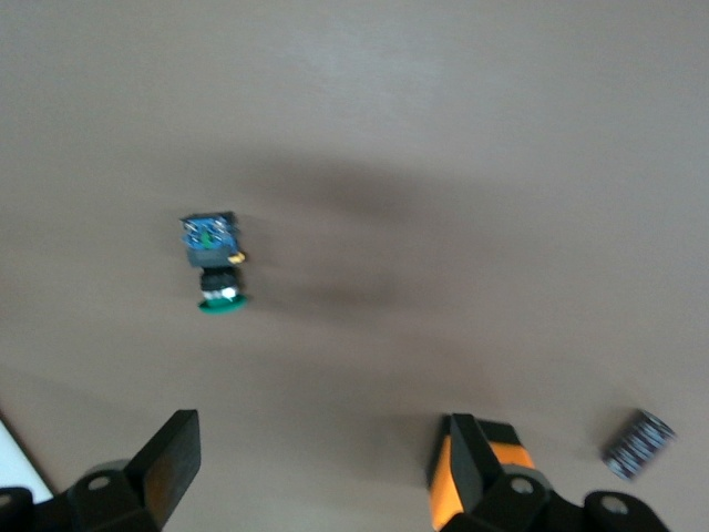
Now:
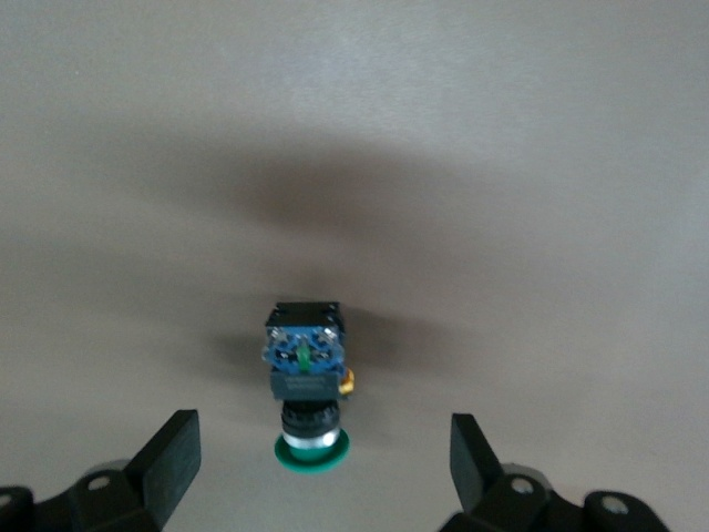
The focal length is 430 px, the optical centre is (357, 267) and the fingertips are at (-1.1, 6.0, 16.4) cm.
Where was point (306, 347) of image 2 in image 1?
[206, 232]
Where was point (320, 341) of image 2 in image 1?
[214, 229]
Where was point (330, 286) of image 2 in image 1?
[225, 200]
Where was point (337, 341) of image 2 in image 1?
[225, 229]
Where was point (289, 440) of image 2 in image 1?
[205, 295]
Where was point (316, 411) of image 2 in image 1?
[217, 274]
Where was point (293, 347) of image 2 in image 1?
[199, 234]
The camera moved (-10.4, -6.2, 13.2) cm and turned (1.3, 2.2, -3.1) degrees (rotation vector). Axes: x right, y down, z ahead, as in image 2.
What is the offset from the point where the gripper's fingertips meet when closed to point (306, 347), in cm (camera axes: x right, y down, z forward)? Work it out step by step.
Same point in image 1: (206, 232)
Lens distortion: small
Without the rotation = (206, 232) rotated by (-1.3, -2.2, 3.1) degrees = (189, 233)
Shift in x = 189 - 306 = -117 px
Pixels from centre = 189 - 357 = -168 px
Depth = (focal length · move right - pixels from centre · move ahead) / shift = (430 · (-10.4) - (-168) · 13.2) / (-117) = (-4472 - (-2217.6)) / (-117) = -2254.4 / (-117) = 19.3 cm
Right of the camera = (x - centre x) · depth / focal length = (306 - 357) · 19.3 / 430 = -2.3 cm
Down from the camera = (y - centre y) · depth / focal length = (347 - 267) · 19.3 / 430 = 3.6 cm
Offset = (right, down, depth) - fingertips = (-2.3, 3.6, 19.3) - (-1.1, 6.0, 16.4) = (-1.2, -2.4, 2.9) cm
Would the fingertips close on that exact spot? no
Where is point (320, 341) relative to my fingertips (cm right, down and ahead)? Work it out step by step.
Same point in image 1: (214, 229)
Lens distortion: small
Without the rotation = (214, 229) rotated by (-1.3, -2.2, 3.1) degrees = (198, 230)
Shift in x = 198 - 320 = -122 px
Pixels from centre = 198 - 357 = -159 px
Depth = (focal length · move right - pixels from centre · move ahead) / shift = (430 · (-10.4) - (-159) · 13.2) / (-122) = (-4472 - (-2098.8)) / (-122) = -2373.2 / (-122) = 19.5 cm
Right of the camera = (x - centre x) · depth / focal length = (320 - 357) · 19.5 / 430 = -1.7 cm
Down from the camera = (y - centre y) · depth / focal length = (341 - 267) · 19.5 / 430 = 3.4 cm
Offset = (right, down, depth) - fingertips = (-1.7, 3.4, 19.5) - (-1.1, 6.0, 16.4) = (-0.6, -2.6, 3.1) cm
Would the fingertips close on that exact spot? no
